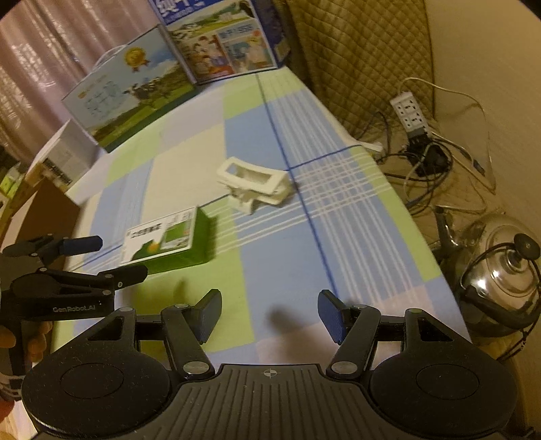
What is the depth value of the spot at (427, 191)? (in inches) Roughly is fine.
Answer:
About 21 inches.
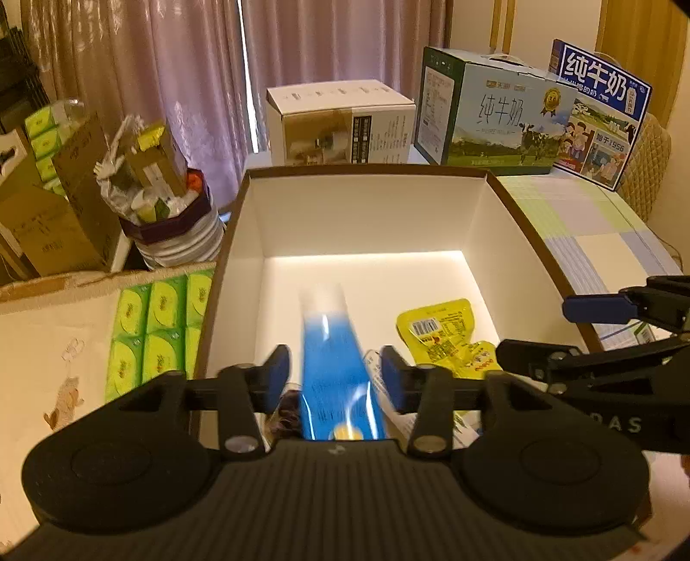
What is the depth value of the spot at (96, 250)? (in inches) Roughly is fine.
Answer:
About 27 inches.
